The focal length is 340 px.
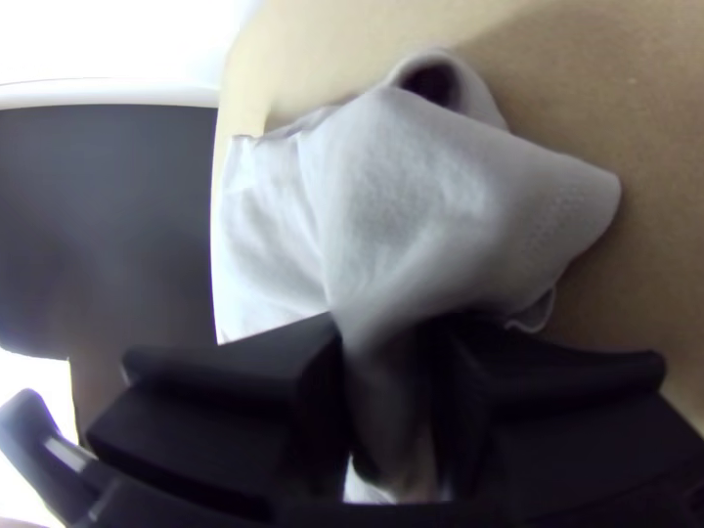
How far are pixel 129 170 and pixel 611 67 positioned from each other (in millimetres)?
1649

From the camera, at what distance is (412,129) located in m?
0.08

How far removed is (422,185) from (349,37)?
11.9cm

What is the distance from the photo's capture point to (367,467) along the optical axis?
94mm

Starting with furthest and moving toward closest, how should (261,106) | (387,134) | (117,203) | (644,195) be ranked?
(117,203) → (261,106) → (387,134) → (644,195)

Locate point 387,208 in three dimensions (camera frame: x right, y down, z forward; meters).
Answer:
(0.009, -0.014, 0.081)

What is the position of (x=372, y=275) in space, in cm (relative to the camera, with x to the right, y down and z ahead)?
(0.5, 0.3, 8.4)

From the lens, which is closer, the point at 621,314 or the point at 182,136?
the point at 621,314

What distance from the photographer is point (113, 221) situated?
1.26 metres

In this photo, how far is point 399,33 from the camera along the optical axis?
0.11 meters

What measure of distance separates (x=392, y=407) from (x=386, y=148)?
0.07 metres

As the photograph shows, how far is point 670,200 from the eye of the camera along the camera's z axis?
1.83 inches

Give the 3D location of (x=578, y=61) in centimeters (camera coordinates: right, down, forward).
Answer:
(5.5, -4.9, 5.8)

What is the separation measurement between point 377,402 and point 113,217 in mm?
1622

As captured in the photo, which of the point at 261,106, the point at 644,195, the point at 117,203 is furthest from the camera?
the point at 117,203

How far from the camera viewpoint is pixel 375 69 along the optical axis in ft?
0.42

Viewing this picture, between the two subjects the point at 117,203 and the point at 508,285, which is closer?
the point at 508,285

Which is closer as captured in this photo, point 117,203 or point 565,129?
point 565,129

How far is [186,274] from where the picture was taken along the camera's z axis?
1483 mm

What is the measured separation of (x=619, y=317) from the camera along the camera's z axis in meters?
0.06

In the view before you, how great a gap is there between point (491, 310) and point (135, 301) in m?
1.69

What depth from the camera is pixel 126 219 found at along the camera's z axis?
1.29 metres

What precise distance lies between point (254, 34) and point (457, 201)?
0.36m
